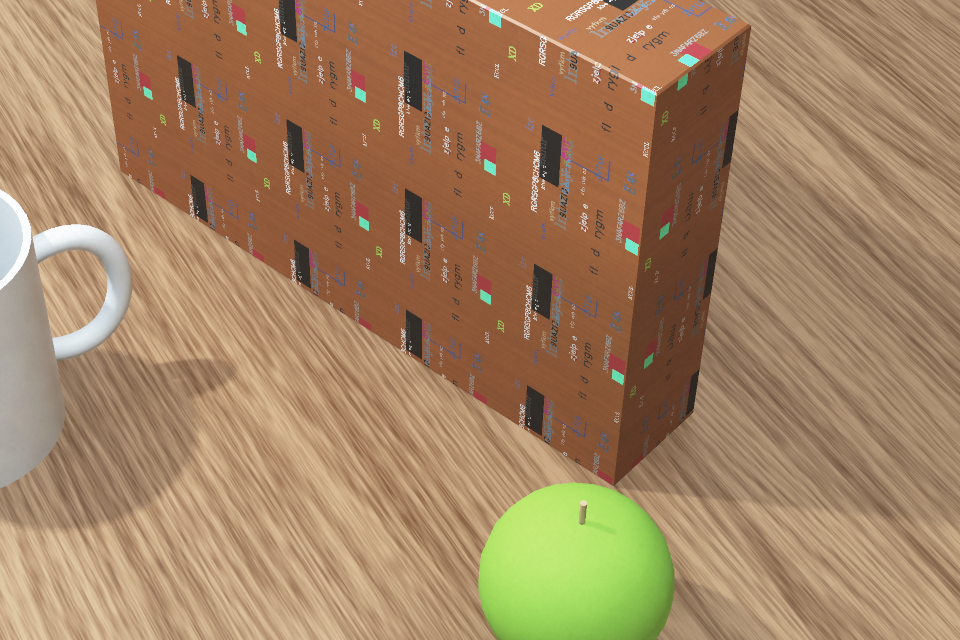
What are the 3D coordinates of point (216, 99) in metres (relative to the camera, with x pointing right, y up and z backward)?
(-0.112, 0.094, -0.777)

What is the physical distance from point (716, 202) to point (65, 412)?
28.2 centimetres

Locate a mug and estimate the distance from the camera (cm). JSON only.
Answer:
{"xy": [31, 336], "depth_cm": 69.8}

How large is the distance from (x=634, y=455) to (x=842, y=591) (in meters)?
0.10

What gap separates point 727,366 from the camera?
0.78m

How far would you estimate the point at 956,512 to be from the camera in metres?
0.73

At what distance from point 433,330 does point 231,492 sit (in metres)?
0.11

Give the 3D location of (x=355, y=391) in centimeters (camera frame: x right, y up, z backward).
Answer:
(-5.2, -3.0, -76.7)

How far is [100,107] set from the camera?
0.90m

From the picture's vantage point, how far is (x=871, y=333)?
2.623 feet

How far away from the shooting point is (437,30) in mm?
654

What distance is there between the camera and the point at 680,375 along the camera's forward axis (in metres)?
0.73

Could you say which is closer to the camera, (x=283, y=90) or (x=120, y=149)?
(x=283, y=90)

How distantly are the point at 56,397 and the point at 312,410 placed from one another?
0.340 feet

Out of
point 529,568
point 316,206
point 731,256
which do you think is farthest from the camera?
point 731,256

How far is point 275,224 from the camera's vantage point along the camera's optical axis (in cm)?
79.8

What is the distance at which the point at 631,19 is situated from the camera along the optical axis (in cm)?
62.7

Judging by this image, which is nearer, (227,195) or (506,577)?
(506,577)
